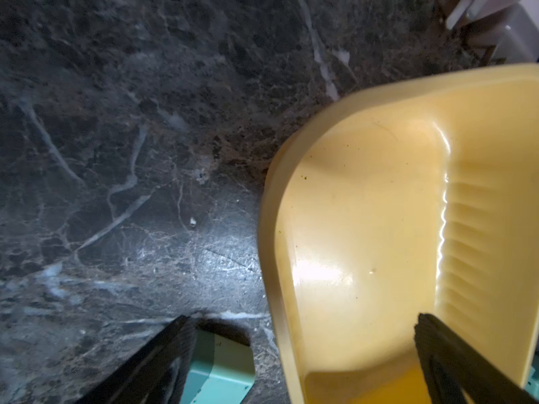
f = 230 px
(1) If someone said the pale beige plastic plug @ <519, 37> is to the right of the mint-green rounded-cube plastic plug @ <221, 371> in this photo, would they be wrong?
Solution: no
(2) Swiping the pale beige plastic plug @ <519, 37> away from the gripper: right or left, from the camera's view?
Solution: right
